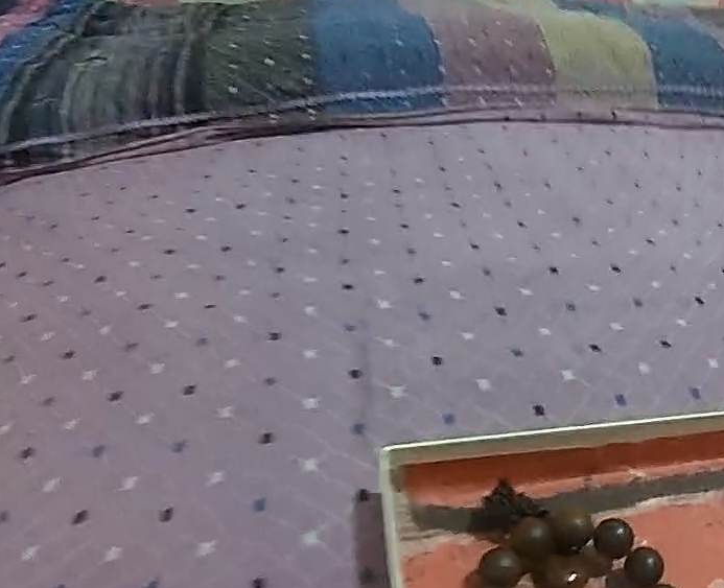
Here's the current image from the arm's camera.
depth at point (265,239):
58.8 cm.
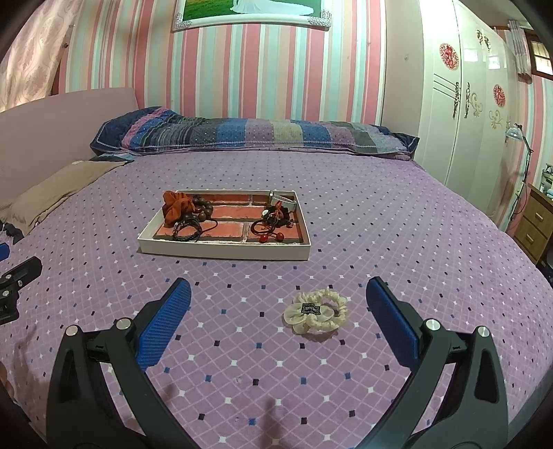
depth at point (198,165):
89.6 cm.
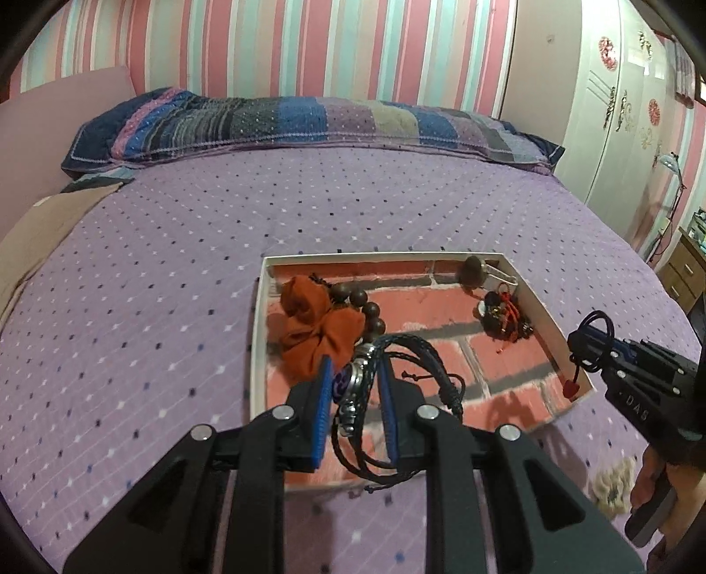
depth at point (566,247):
48.4 cm.
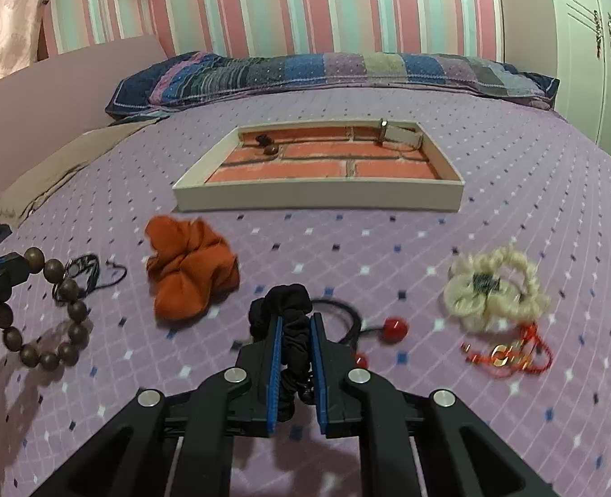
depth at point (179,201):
31.1 cm.
